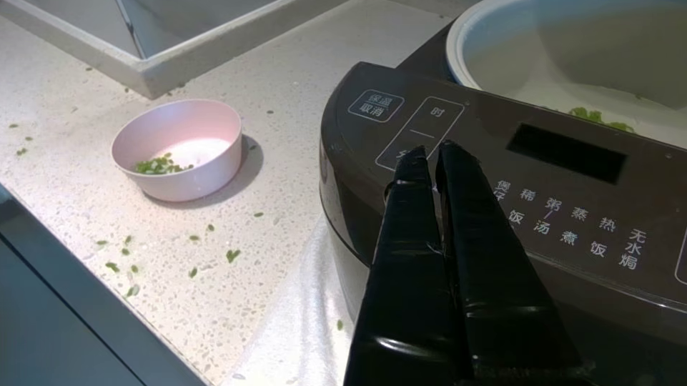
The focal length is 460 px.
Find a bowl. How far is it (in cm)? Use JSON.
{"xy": [190, 129], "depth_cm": 48.9}
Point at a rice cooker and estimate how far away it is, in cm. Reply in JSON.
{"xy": [648, 101], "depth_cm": 40.5}
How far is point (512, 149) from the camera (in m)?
0.179
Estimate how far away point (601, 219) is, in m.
0.153
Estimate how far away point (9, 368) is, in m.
0.586
